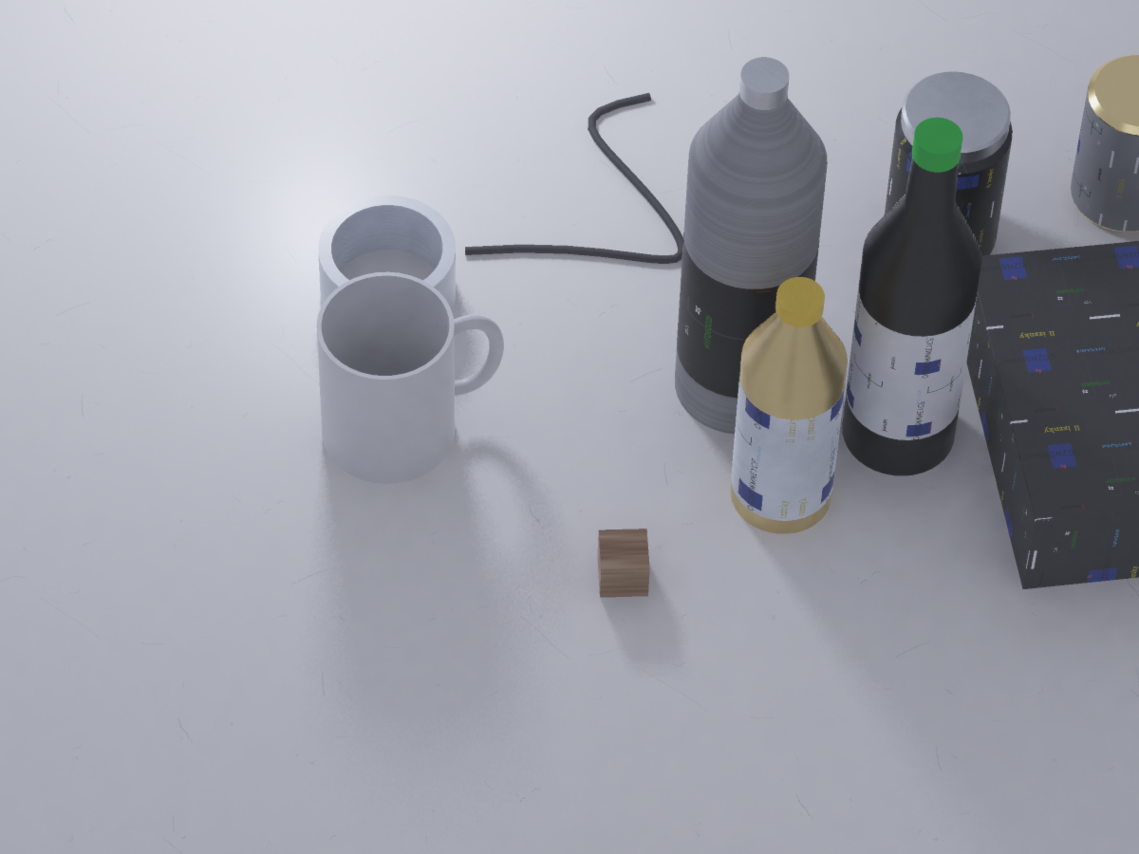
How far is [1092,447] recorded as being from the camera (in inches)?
105.18

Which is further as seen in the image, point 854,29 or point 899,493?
point 854,29

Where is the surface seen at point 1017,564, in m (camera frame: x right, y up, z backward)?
(0.294, -0.090, -2.704)

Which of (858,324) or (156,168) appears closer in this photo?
(858,324)

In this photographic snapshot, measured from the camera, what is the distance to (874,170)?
9.558ft

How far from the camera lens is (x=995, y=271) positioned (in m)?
2.759

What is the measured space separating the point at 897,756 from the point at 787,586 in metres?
0.146

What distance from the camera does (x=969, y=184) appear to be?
9.101 ft

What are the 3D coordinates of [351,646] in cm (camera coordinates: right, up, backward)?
(-14.1, -14.2, -266.1)

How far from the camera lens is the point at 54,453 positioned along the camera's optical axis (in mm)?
2750

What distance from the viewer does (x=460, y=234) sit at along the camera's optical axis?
9.418ft

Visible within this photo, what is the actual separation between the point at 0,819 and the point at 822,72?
0.832 meters

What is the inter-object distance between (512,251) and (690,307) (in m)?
0.205

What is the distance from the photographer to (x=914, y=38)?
2.990m

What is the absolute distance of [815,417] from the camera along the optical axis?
103.34 inches

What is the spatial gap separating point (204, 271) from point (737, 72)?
0.418 meters
